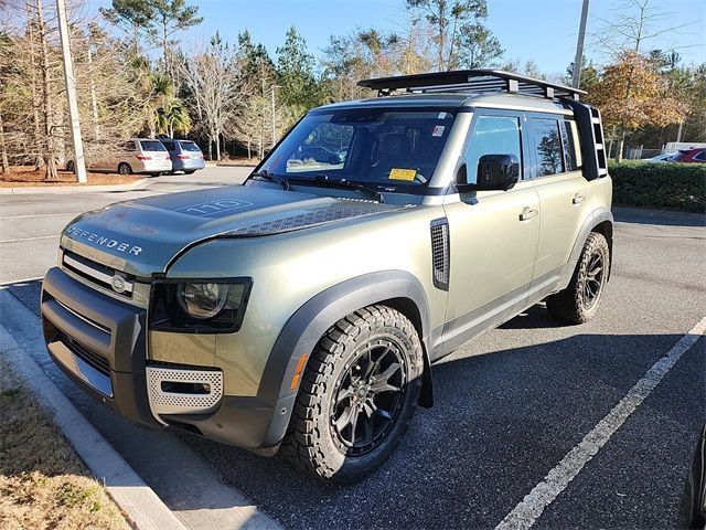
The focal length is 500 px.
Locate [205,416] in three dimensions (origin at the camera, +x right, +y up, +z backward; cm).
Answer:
(-62, -64, -211)

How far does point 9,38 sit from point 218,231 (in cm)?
1895

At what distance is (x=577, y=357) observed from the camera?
161 inches

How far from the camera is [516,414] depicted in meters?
3.23

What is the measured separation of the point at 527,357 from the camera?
408 cm

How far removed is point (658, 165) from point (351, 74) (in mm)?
29951

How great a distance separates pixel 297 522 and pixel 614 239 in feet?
28.0

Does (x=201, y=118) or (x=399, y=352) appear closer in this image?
(x=399, y=352)

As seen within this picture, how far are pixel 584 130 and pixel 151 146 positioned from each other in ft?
65.1

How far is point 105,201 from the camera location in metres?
13.1

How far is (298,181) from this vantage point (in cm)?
343

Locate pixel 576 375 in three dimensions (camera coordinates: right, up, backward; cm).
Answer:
(167, -83, -376)

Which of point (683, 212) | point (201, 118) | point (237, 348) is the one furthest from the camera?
point (201, 118)

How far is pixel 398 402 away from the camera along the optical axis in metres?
2.72

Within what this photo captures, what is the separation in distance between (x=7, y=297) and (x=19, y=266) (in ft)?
4.79

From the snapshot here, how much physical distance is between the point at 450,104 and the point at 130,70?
867 inches

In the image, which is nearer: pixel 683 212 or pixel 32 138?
pixel 683 212

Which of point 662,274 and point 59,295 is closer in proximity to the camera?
point 59,295

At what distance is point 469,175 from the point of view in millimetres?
3158

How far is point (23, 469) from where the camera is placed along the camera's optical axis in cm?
247

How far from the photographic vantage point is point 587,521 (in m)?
2.33

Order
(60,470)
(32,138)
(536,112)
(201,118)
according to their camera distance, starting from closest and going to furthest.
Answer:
(60,470) → (536,112) → (32,138) → (201,118)

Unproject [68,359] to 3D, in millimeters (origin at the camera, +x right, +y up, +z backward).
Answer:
(-1417, -470, -2508)
